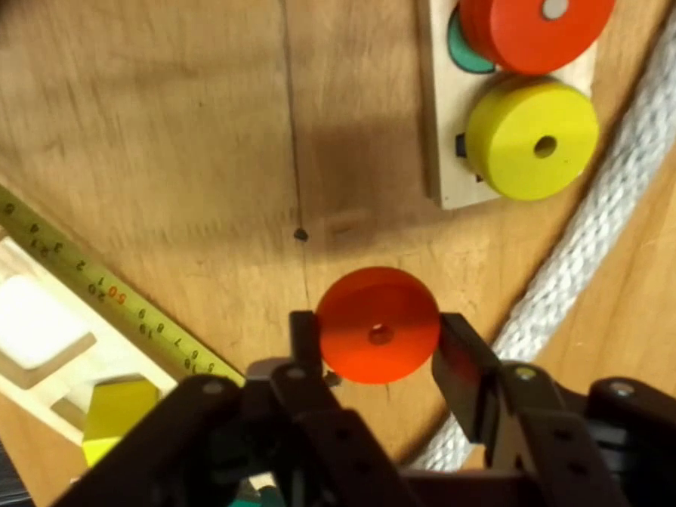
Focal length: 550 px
Operator: Relative to the orange disc located at (378, 314), tell me if the yellow disc located at (532, 123) is right or left in the image.
Robot: right
Operator: Is the yellow disc located at (532, 123) narrow enough to be grasped by fingers that can open only to 3 inches?
Robot: yes
Operator: quick one: in the image, would the yellow disc located at (532, 123) go down or up to get to the orange disc located at (378, 314)?
Robot: down
